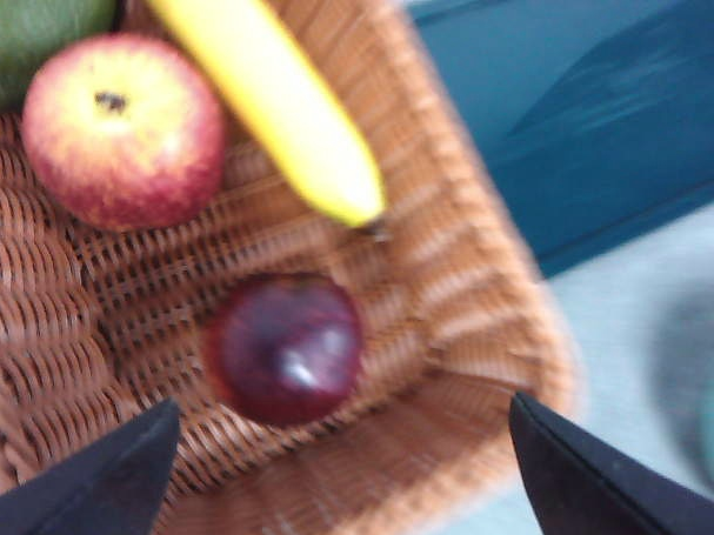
| the banana at column 273, row 106 sideways correction (millimeters; use signs: + is right) | -31 |
| the plum at column 285, row 346 sideways correction (millimeters; use signs: + is right) | -21 |
| the red-yellow peach-like fruit at column 124, row 131 sideways correction (millimeters; positive means right) | -74 |
| the wicker basket at column 455, row 295 sideways correction (millimeters; positive means right) | 46 |
| the green fruit at column 26, row 40 sideways correction (millimeters; positive means right) | -119 |
